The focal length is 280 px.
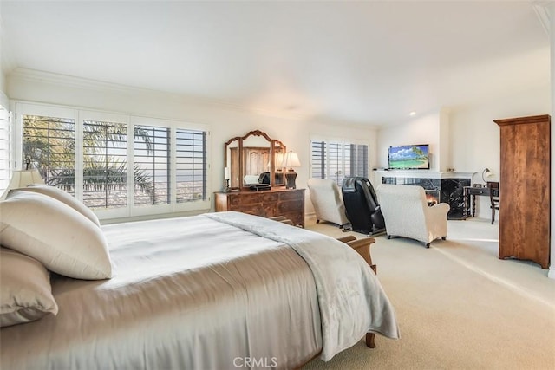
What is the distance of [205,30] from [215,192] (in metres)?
2.64

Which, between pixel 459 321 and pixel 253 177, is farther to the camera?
pixel 253 177

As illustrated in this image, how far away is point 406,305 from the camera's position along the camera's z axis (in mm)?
2408

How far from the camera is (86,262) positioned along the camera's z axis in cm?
118

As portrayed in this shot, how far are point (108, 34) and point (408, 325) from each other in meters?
3.78

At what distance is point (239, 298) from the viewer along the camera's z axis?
1.24 meters

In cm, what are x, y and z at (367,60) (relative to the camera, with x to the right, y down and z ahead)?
(126, -175, 386)

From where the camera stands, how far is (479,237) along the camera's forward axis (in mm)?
4680

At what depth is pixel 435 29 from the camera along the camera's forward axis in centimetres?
323

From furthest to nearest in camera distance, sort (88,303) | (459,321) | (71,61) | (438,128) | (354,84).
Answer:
(438,128) → (354,84) → (71,61) → (459,321) → (88,303)

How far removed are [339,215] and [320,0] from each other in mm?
3717

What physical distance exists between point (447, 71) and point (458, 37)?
1198 mm

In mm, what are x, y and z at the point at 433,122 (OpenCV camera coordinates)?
(3858, -1548, 6816)

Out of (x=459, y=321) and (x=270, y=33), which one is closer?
(x=459, y=321)

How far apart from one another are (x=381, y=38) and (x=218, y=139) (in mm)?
2974

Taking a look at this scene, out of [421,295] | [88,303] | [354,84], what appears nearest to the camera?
[88,303]

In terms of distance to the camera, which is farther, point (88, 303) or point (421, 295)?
point (421, 295)

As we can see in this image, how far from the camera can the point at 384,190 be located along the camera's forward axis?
436 centimetres

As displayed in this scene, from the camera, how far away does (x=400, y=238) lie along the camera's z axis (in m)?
4.59

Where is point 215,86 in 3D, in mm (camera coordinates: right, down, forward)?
(-949, -1512, 4207)

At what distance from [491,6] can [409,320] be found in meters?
3.29

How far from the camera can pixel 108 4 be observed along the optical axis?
93.5 inches

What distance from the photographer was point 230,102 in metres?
4.89
